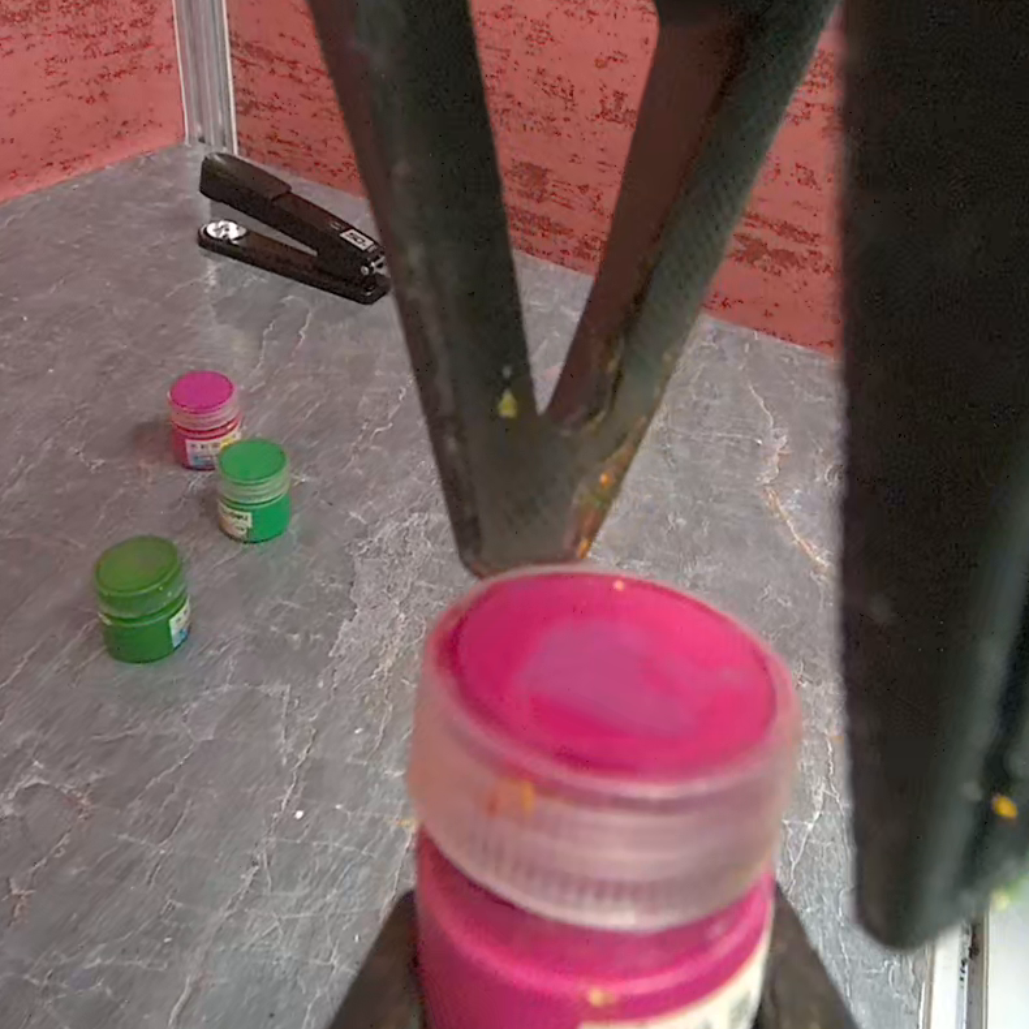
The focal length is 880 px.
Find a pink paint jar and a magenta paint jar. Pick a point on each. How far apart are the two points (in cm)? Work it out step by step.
Pink paint jar: at (198, 397), depth ≈ 44.7 cm
Magenta paint jar: at (607, 707), depth ≈ 6.9 cm
Difference in the image plane ≈ 20.1 cm
Depth difference = 44.7 − 6.9 = 37.8 cm
Distance = √(difference in the image plane² + depth difference²) = √(20.1² + 37.8²) = 42.8 cm
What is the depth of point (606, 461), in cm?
9.3
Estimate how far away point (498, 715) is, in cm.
6.8
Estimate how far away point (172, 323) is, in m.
0.563
